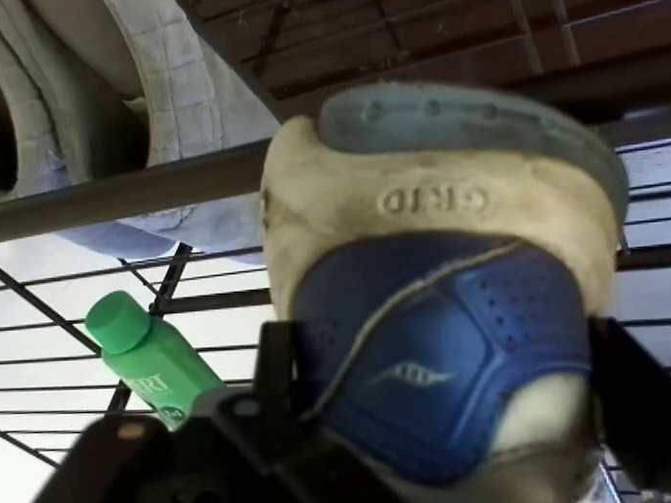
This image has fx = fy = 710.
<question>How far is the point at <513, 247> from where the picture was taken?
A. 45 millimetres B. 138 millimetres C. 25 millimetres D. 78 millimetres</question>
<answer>B</answer>
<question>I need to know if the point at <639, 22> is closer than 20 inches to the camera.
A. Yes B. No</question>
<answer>A</answer>
